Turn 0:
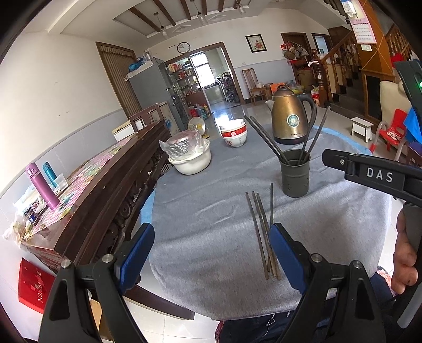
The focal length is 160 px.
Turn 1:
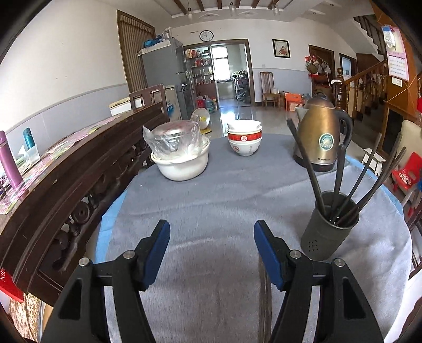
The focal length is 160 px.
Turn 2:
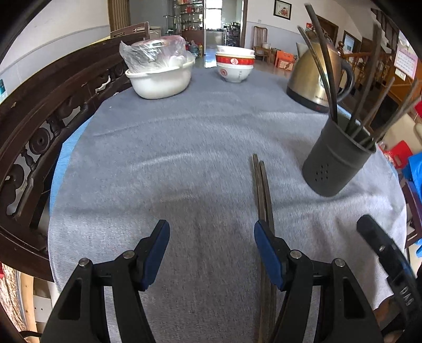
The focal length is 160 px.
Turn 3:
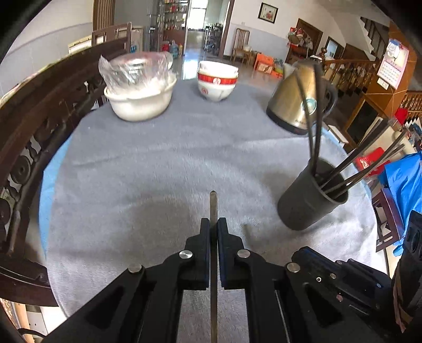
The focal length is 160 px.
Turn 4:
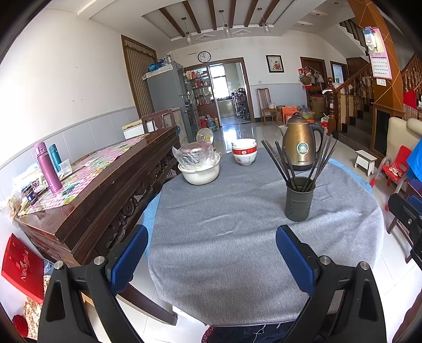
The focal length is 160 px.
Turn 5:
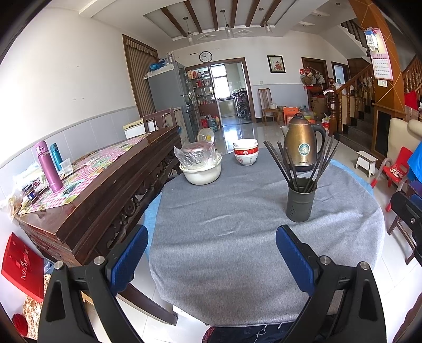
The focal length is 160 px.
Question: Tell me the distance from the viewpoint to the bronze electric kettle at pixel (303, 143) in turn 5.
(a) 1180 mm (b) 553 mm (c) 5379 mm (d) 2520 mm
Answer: (b) 553 mm

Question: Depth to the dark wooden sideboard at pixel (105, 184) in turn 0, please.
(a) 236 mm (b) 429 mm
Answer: (b) 429 mm

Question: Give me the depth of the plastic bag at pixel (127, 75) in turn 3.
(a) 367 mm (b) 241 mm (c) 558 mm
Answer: (b) 241 mm

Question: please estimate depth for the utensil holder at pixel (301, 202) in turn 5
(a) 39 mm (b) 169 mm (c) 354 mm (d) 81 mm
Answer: (c) 354 mm

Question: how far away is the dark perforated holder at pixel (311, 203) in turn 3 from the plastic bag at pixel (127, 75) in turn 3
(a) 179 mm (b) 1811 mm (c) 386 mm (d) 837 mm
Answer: (c) 386 mm

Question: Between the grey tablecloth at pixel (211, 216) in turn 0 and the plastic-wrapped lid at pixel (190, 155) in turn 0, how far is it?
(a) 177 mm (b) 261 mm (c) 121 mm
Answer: (b) 261 mm

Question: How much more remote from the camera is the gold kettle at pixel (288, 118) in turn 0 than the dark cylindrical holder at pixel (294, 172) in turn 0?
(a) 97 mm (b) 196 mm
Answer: (b) 196 mm

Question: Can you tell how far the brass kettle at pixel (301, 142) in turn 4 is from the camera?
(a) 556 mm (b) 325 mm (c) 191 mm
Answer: (a) 556 mm

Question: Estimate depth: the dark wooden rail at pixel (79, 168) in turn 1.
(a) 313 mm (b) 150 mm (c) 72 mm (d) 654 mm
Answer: (a) 313 mm

